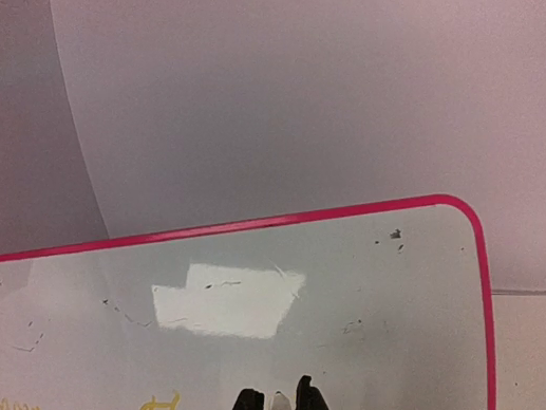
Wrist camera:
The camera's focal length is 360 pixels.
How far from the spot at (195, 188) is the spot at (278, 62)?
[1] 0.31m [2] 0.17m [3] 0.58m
[1]
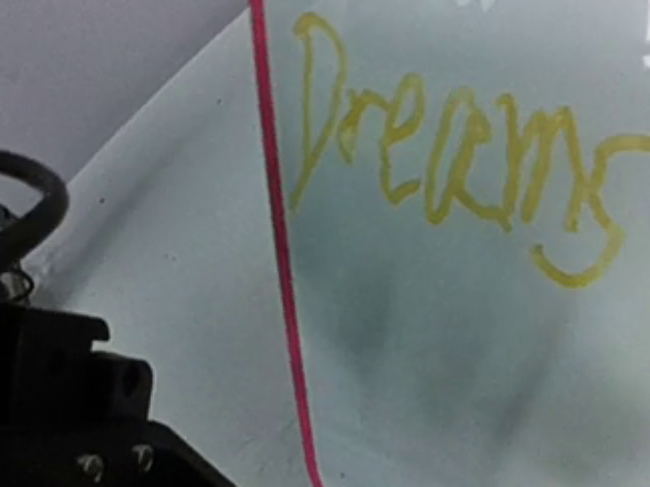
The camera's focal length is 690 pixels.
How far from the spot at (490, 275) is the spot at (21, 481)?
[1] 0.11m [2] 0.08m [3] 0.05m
[1]
